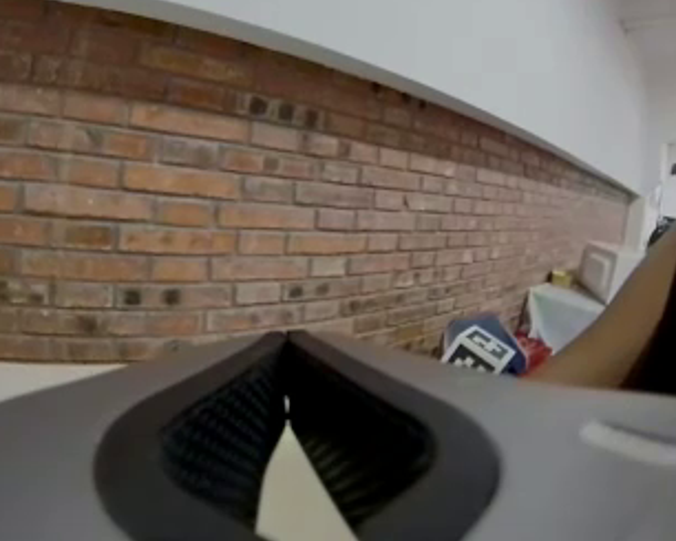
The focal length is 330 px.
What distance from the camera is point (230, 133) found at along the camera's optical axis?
59.1cm

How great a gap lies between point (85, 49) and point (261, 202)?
0.460 m

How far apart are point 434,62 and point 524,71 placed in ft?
1.707

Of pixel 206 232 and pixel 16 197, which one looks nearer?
pixel 16 197

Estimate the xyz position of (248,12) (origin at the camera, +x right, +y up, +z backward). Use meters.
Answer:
(-0.128, 0.397, -0.400)

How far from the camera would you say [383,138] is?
0.829 metres

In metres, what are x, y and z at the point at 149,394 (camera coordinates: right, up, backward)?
(-0.042, -0.031, -0.072)

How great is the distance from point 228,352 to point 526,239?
1719 mm

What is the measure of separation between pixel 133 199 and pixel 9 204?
225 millimetres

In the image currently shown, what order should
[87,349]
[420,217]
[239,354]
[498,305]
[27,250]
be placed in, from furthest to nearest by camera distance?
[498,305] > [420,217] > [87,349] > [27,250] > [239,354]

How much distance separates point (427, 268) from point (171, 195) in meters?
0.808

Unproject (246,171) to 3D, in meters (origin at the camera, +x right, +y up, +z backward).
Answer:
(-0.185, 0.199, -0.637)

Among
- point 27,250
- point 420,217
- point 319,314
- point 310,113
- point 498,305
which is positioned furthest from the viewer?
point 498,305

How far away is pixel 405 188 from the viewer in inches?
36.62

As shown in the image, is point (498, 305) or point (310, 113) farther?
point (498, 305)

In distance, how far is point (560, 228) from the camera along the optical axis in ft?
6.001

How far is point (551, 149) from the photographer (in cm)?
128.6

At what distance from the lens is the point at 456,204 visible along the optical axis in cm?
110.2

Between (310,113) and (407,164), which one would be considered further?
(407,164)

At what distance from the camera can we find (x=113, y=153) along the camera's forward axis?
474 millimetres

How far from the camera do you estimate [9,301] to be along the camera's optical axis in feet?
1.448

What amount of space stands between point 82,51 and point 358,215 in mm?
715

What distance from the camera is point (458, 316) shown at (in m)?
1.302
